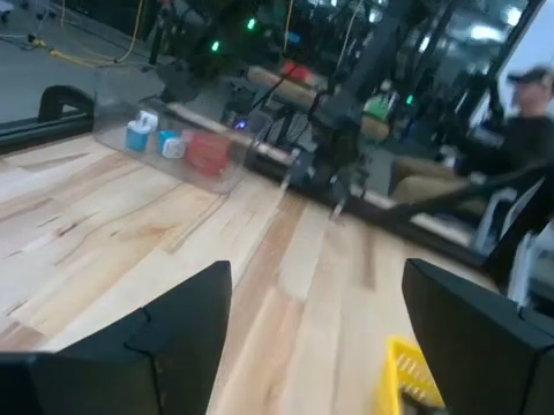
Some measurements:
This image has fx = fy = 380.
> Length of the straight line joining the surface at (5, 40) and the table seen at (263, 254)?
About 463.7 cm.
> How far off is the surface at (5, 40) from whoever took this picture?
About 381.9 cm.
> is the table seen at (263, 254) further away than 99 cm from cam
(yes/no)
No.
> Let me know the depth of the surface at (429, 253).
About 69.0 cm.
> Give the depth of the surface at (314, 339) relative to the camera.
About 38.0 cm.
